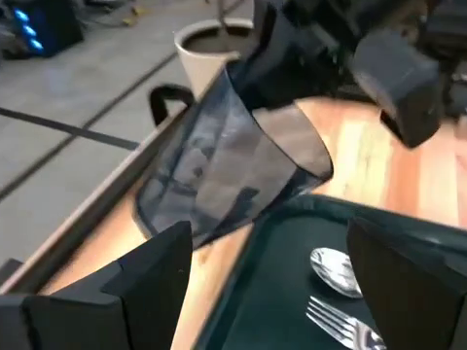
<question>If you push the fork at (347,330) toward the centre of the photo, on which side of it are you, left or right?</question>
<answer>Right</answer>
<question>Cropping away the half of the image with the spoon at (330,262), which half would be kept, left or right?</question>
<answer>Left</answer>
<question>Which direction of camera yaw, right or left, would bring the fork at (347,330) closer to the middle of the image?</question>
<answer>Right</answer>
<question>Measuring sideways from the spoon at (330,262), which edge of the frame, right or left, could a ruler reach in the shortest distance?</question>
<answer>Right</answer>
